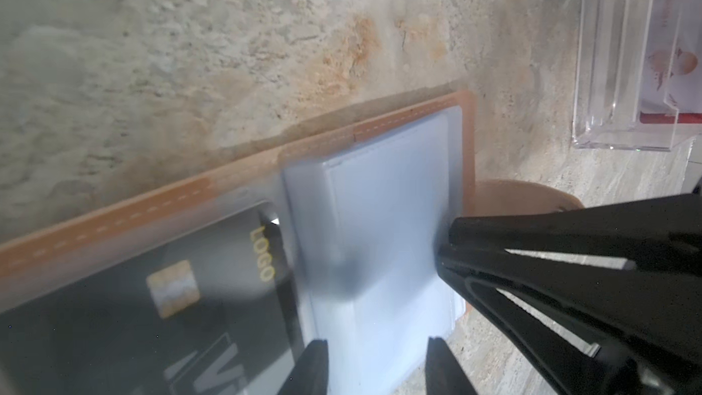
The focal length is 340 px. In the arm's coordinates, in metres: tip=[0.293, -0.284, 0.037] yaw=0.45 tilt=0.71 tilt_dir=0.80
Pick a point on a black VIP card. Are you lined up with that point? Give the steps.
Black VIP card: pixel (154, 353)
Spot straight below the gripper: (344, 323)
Gap right in the image ≈ -0.048 m
Gap up in the image ≈ 0.013 m (as if seen from straight overhead; perspective puts the point's pixel below the landing spot)
Image right, in the arm's axes = (cos(yaw), sin(yaw)) = (cos(0.45), sin(0.45)) = (0.900, 0.435)
Image up, in the arm's axes = (-sin(yaw), cos(yaw)) = (-0.435, 0.900)
Move = gap right · image right + gap up · image up = -0.048 · (0.900, 0.435) + 0.013 · (-0.435, 0.900) = (-0.049, -0.009) m
Goal = tip + move = (0.293, -0.284) + (-0.049, -0.009) = (0.244, -0.293) m
Length of the move = √((-0.049)² + (-0.009)²) = 0.050 m
Lined up (within 0.02 m)? 0.050 ≥ 0.02, so no
